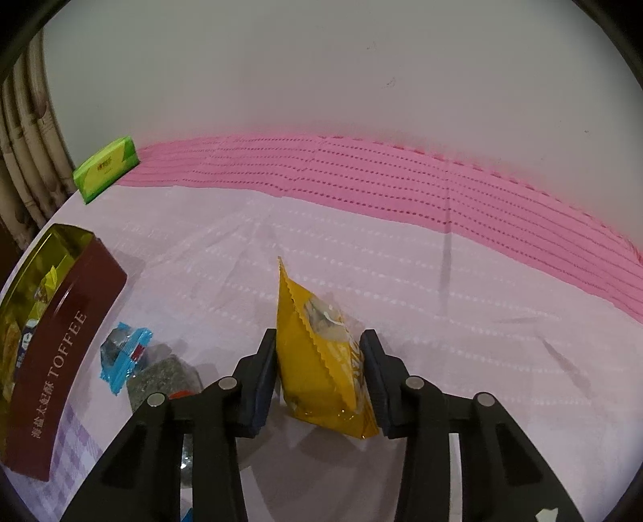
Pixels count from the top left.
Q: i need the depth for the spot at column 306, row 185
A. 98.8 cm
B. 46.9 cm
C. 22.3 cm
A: C.
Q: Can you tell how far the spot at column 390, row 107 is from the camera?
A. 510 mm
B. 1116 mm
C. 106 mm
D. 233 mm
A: D.
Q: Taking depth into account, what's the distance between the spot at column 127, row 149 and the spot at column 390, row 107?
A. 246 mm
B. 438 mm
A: B.
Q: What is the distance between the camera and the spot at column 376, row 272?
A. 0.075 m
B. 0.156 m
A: B.
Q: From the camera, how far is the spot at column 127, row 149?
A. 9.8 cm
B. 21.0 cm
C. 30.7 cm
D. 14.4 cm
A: C.
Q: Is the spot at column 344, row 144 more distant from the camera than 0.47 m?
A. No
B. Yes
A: A.
